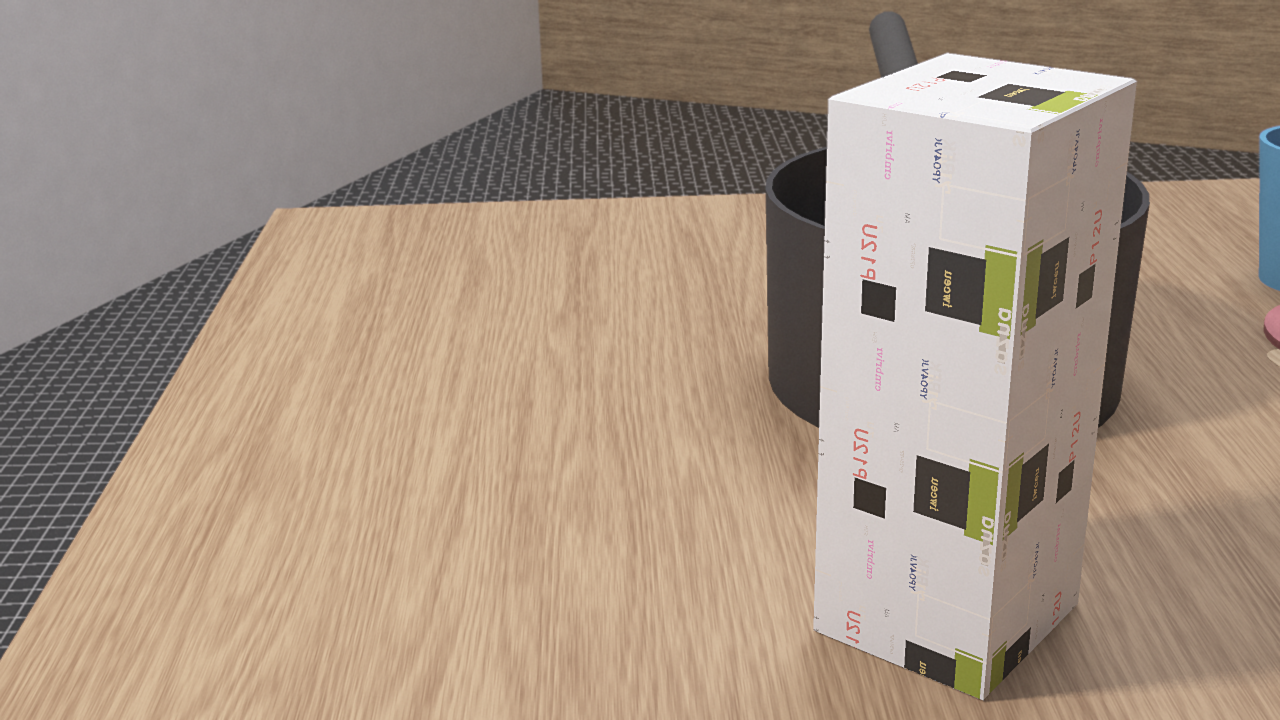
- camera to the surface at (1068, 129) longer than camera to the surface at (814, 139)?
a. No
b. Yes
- a. No
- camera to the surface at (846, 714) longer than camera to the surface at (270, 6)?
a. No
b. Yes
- a. No
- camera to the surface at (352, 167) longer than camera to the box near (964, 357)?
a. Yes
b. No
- a. Yes
